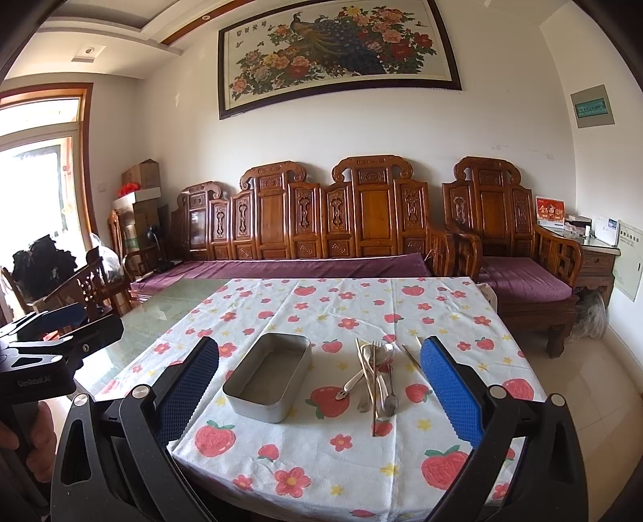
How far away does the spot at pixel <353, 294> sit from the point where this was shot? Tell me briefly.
83.0 centimetres.
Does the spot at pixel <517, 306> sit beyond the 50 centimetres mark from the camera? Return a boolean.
True
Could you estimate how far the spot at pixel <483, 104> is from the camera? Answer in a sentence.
It's about 112.4 centimetres away.
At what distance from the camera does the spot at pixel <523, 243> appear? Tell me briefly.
Looks like 122.9 centimetres.
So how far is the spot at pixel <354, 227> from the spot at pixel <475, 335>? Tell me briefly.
Looks like 113.3 centimetres.
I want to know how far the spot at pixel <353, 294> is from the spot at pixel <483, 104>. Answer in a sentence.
That's roughly 161.7 centimetres.
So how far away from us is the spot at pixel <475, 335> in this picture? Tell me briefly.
About 52.3 centimetres from the camera.
